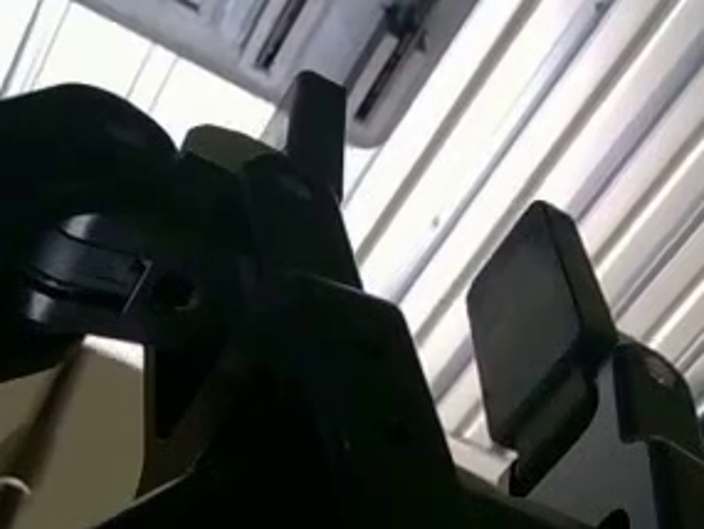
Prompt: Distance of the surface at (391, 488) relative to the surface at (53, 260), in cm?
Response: The distance is about 4.3 centimeters.

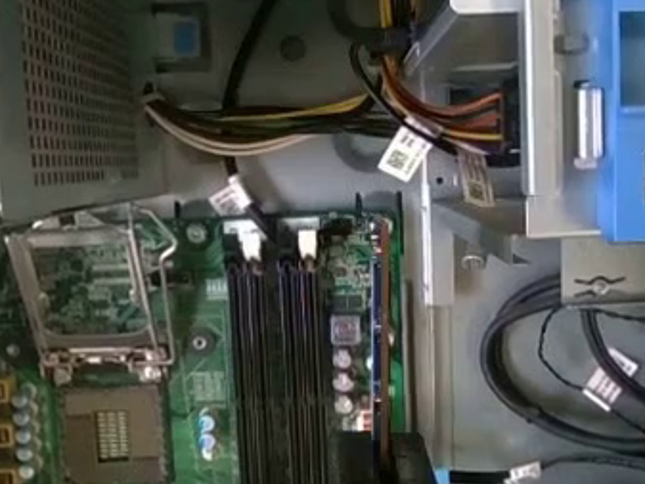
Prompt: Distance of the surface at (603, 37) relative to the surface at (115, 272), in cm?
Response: The distance is about 21.3 centimeters.

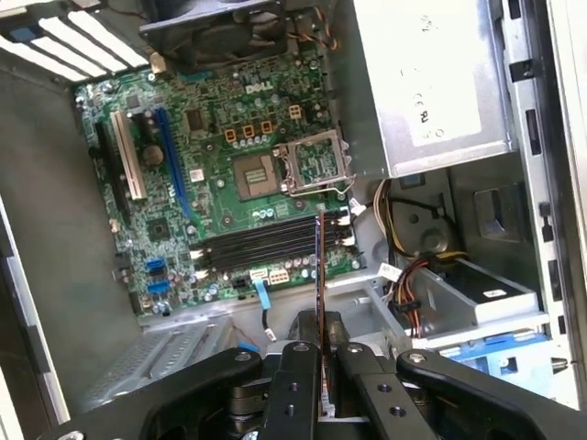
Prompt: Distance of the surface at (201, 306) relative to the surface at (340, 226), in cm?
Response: The distance is about 17.2 centimeters.

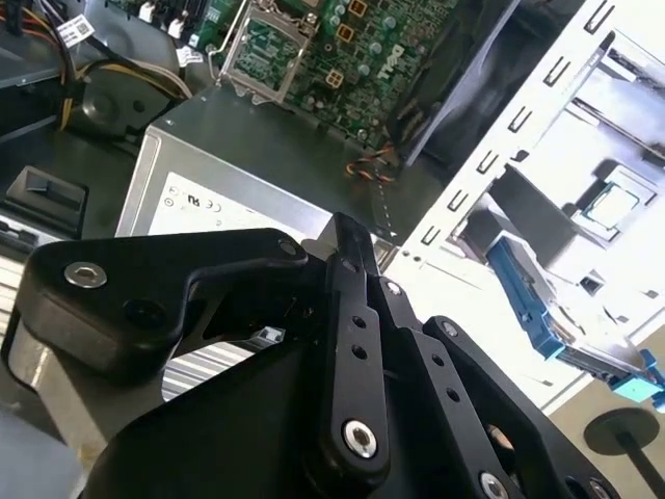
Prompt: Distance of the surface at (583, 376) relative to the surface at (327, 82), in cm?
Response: The distance is about 46.8 centimeters.

